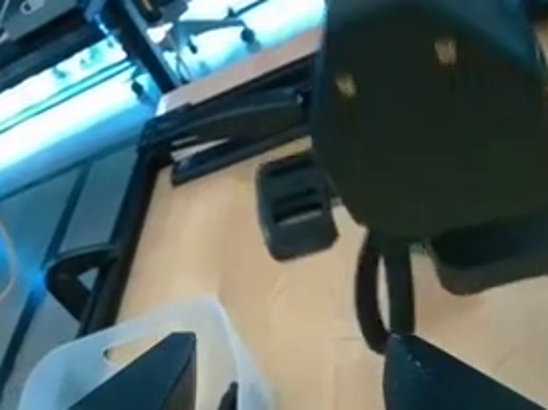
Who's farther from the camera here, the point at (120,344) or the point at (136,303)?
a) the point at (120,344)
b) the point at (136,303)
b) the point at (136,303)

Is the point at (178,9) less than 1 meter out from the lens?
a) Yes
b) No
b) No

Checking: how far is the point at (282,77) from my camera right now?
a) 0.670 meters
b) 0.398 meters
a) 0.670 meters

Of the point at (429,400) and the point at (158,61), which is a longer way from the camera?
a) the point at (158,61)
b) the point at (429,400)
a) the point at (158,61)

What is the depth value of the point at (516,295)?
a) 0.259 meters
b) 0.379 meters
b) 0.379 meters

